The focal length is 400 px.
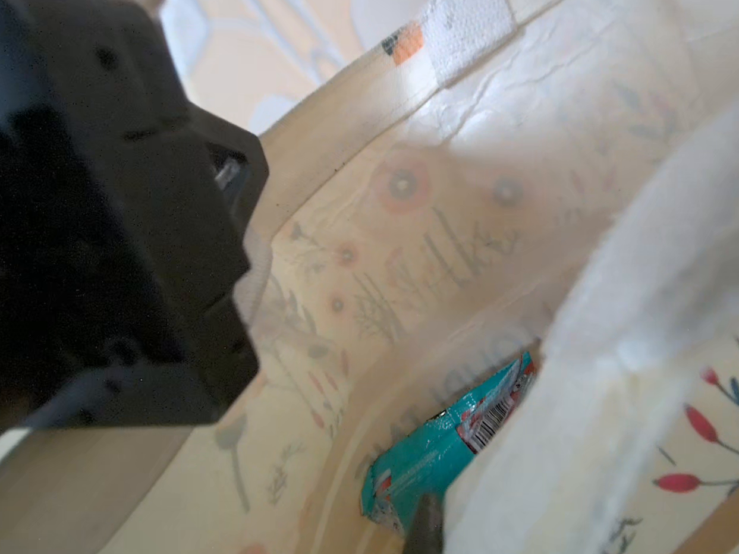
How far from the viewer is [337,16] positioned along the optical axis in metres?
0.250

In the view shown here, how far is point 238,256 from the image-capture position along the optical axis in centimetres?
8.4

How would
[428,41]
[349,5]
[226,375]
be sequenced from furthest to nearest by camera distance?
[349,5] > [428,41] > [226,375]

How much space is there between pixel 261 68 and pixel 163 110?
0.208 metres

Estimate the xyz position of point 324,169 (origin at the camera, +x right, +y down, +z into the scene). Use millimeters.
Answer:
(-17, -42, 176)

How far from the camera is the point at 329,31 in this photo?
0.253 meters

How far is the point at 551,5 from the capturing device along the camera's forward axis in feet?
0.453

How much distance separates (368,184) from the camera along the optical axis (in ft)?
0.612

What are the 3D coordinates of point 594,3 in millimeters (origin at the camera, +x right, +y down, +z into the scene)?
(81, -93, 134)

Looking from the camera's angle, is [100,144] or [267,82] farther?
[267,82]

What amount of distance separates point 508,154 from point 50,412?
0.171 metres

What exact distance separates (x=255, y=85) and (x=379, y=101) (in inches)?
4.77

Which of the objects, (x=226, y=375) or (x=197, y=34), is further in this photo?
(x=197, y=34)

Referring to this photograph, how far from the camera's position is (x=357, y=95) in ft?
0.556

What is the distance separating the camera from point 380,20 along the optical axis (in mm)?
252

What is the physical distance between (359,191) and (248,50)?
0.128 metres

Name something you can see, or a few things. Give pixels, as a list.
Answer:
- teal-and-red snack packet (431, 447)

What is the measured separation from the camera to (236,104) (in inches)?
10.41
